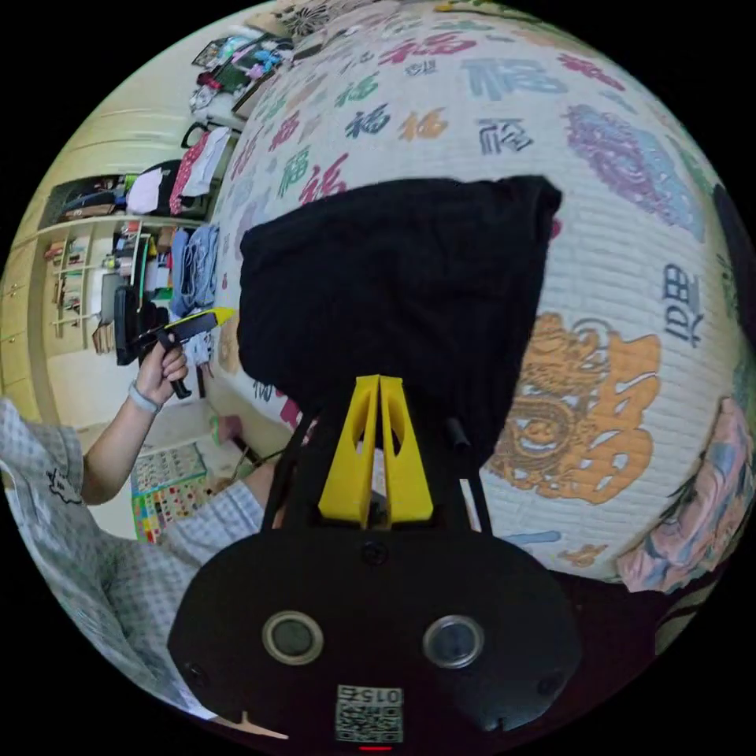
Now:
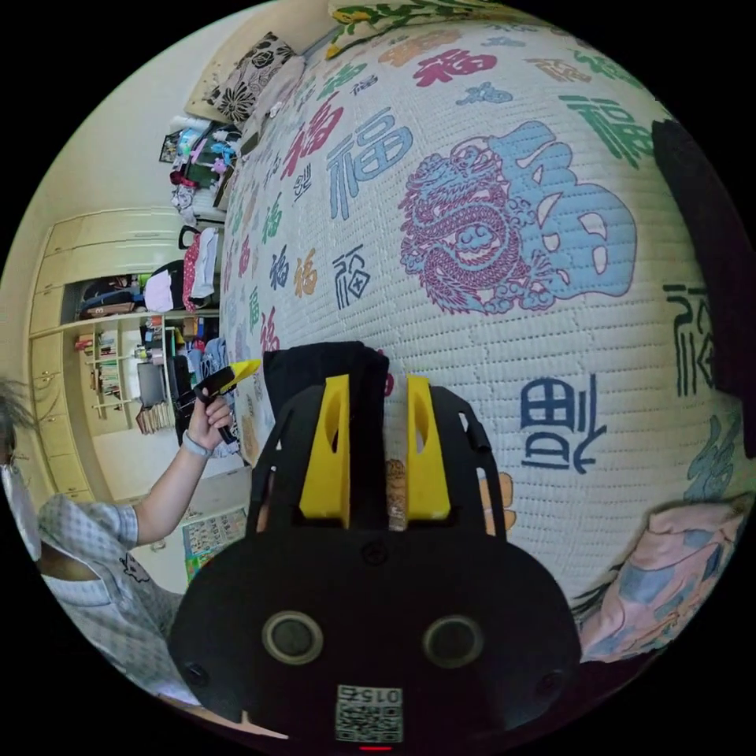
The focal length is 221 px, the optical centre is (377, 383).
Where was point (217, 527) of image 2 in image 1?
[167, 462]
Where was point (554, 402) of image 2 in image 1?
[680, 284]
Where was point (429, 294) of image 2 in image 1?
[598, 176]
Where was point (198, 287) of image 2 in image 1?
[192, 184]
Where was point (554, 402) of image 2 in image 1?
[680, 285]
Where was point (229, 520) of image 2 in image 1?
[180, 455]
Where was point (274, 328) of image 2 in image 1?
[339, 174]
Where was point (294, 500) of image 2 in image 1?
on the gripper
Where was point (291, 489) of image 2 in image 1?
on the gripper
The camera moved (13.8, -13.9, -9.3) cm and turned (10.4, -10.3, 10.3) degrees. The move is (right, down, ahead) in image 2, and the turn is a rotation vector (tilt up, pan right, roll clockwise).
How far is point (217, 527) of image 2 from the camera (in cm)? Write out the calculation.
Match in image 1: (167, 462)
Lens distortion: too large to triangulate
Estimated depth ≈ 153.7 cm
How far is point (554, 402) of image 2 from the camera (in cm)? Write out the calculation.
Match in image 1: (680, 285)
Lens distortion: too large to triangulate
Estimated depth ≈ 12.1 cm
